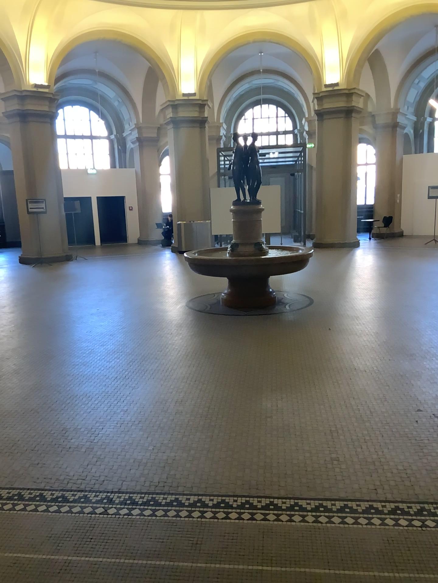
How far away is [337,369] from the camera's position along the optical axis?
4.36 m

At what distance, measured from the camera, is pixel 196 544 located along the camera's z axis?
219 centimetres

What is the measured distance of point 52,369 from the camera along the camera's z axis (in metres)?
4.59

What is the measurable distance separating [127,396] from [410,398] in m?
2.20

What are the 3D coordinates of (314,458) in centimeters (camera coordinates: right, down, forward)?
(58, 103, 289)

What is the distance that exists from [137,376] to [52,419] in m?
0.97

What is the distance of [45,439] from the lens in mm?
3236

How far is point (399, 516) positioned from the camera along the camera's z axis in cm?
232

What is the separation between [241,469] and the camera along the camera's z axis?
279 centimetres

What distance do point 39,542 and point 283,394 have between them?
7.02ft

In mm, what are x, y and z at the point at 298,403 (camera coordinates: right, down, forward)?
(615, 900, 3686)

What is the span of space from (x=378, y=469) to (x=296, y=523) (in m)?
0.69

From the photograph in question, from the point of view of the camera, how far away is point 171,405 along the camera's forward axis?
12.2ft

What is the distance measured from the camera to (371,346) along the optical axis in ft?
16.2

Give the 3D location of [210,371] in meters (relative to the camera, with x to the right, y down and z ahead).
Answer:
(-0.07, 0.79, 4.43)

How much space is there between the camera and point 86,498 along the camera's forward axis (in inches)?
101

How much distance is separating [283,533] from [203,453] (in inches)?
33.3
